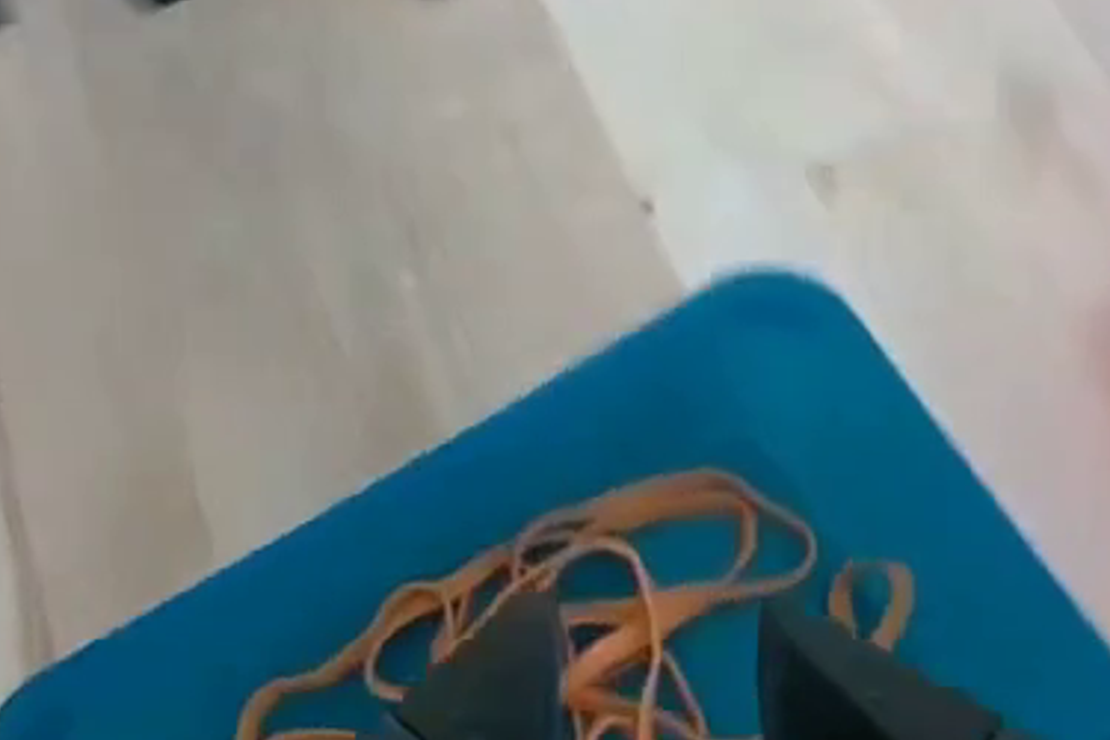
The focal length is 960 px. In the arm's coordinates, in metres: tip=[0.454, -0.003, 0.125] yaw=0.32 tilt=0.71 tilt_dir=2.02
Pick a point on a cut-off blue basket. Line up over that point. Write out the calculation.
Cut-off blue basket: at (756, 389)
Spot straight below the gripper: (677, 720)
Offset right in the image: about 0.020 m
Offset up in the image: about 0.074 m
Image right, in the arm's axes = (cos(yaw), sin(yaw)) = (cos(0.32), sin(0.32)) = (0.949, 0.315)
Image up, in the arm's axes = (-sin(yaw), cos(yaw)) = (-0.315, 0.949)
Move = offset right * image right + offset up * image up = 0.020 * (0.949, 0.315) + 0.074 * (-0.315, 0.949) = (-0.004, 0.077) m
Target = tip + move = (0.454, -0.003) + (-0.004, 0.077) = (0.450, 0.074) m
Length of the move = sqrt((-0.004)^2 + 0.077^2) = 0.077 m
Lined up already (within 0.02 m)? 0.077 >= 0.02, so no
